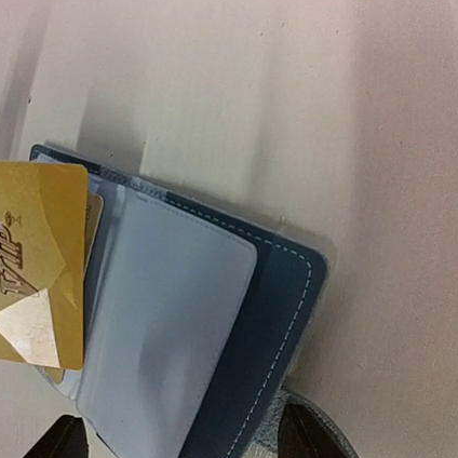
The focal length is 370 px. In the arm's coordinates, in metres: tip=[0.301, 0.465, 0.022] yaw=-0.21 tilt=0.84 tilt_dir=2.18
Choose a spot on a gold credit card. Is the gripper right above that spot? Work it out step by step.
Gold credit card: pixel (18, 211)
Going straight down, the gripper lands at: (194, 423)
Offset right in the picture ~ -0.054 m
Offset up in the picture ~ 0.066 m
Picture right, in the arm's axes = (cos(yaw), sin(yaw)) = (cos(-0.21), sin(-0.21)) = (0.978, -0.208)
Picture up, in the arm's axes = (-sin(yaw), cos(yaw)) = (0.208, 0.978)
Move = offset right * picture right + offset up * picture up = -0.054 * (0.978, -0.208) + 0.066 * (0.208, 0.978) = (-0.039, 0.076) m
Goal = tip + move = (0.301, 0.465) + (-0.039, 0.076) = (0.262, 0.541) m
Length of the move = sqrt((-0.039)**2 + 0.076**2) = 0.085 m
Lined up (within 0.02 m)? 0.085 >= 0.02, so no
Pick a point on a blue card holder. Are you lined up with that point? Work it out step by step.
Blue card holder: pixel (281, 287)
Going straight down, the gripper lands at: (194, 423)
Offset right in the picture ~ 0.026 m
Offset up in the picture ~ 0.040 m
Picture right, in the arm's axes = (cos(yaw), sin(yaw)) = (cos(-0.21), sin(-0.21)) = (0.978, -0.208)
Picture up, in the arm's axes = (-sin(yaw), cos(yaw)) = (0.208, 0.978)
Move = offset right * picture right + offset up * picture up = 0.026 * (0.978, -0.208) + 0.040 * (0.208, 0.978) = (0.034, 0.034) m
Goal = tip + move = (0.301, 0.465) + (0.034, 0.034) = (0.335, 0.499) m
Length of the move = sqrt(0.034**2 + 0.034**2) = 0.048 m
Lined up (within 0.02 m)? 0.048 >= 0.02, so no
